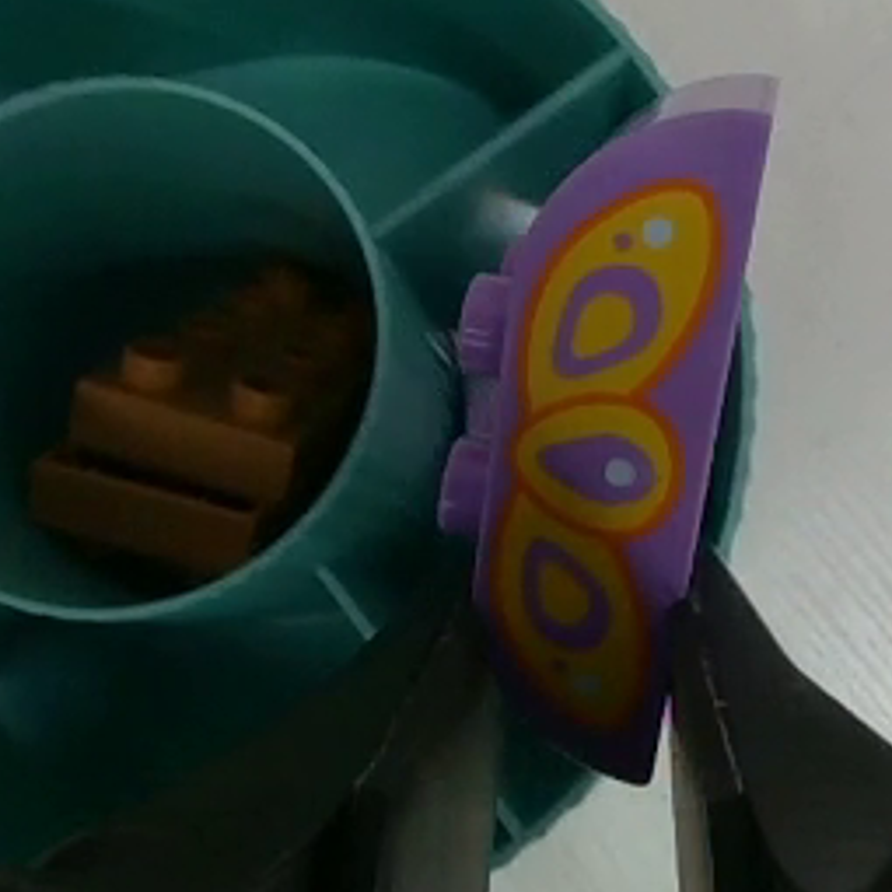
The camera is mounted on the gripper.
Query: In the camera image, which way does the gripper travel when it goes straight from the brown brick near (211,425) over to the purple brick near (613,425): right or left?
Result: right
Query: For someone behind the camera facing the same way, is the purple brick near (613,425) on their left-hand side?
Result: no
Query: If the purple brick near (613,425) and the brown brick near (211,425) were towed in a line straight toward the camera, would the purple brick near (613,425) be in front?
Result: yes
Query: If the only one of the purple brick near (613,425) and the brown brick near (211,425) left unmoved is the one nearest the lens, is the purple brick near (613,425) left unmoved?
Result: yes
